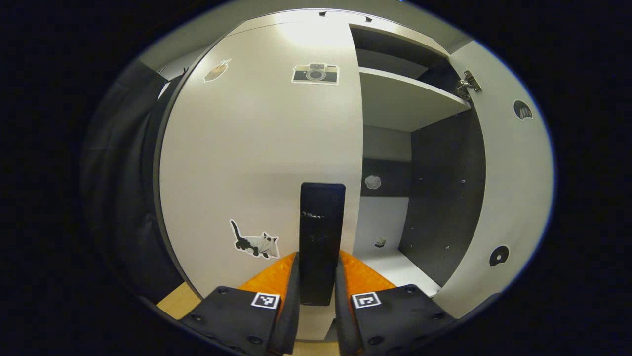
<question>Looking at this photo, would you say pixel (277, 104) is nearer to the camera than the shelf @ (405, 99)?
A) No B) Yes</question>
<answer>B</answer>
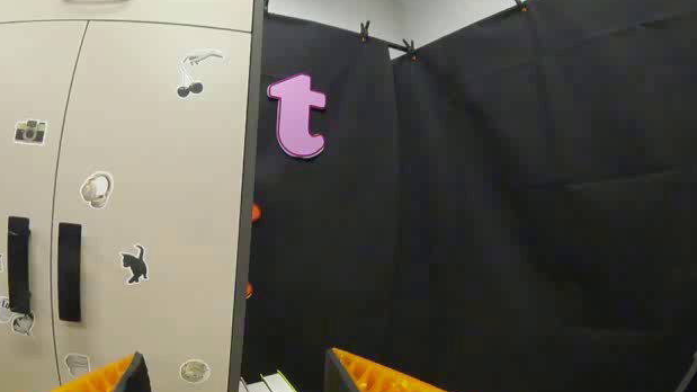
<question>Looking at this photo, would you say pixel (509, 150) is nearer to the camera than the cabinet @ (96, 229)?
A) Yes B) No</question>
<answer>B</answer>
